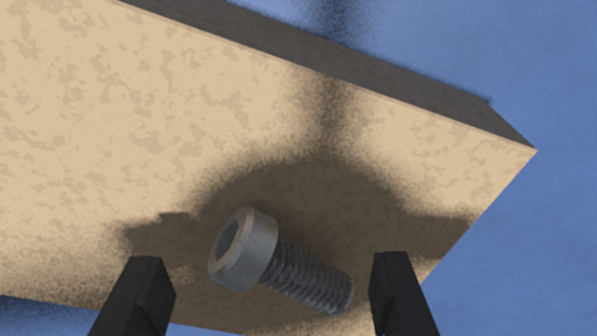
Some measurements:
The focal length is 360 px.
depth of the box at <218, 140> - 10.3 centimeters.
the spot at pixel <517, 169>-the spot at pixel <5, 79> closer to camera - The spot at pixel <5, 79>.
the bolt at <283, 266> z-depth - 10.9 centimeters.
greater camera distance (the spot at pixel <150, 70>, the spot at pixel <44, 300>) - The spot at pixel <44, 300>.
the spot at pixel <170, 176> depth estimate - 11.0 centimeters.
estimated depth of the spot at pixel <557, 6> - 12.3 centimeters.
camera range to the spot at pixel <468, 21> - 12.5 centimeters.
